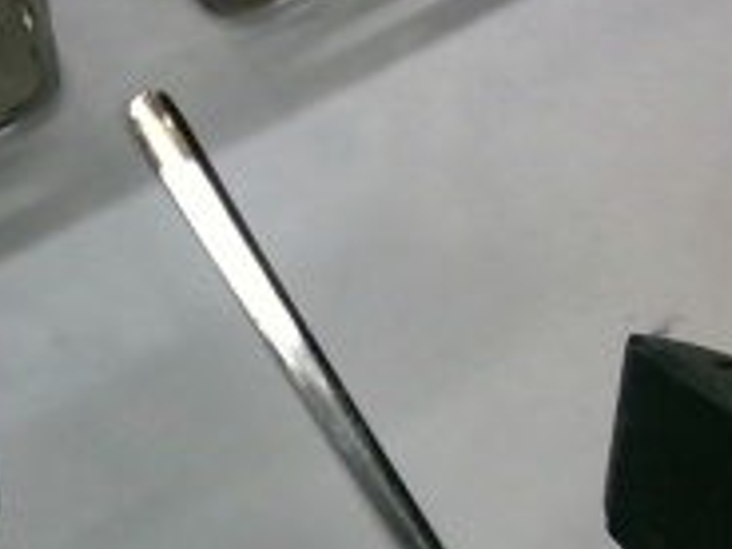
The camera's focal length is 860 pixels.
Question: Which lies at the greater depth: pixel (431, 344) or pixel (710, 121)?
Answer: Pixel (710, 121).

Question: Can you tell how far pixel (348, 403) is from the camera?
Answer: 160 mm.

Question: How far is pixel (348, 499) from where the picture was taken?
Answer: 154 mm.

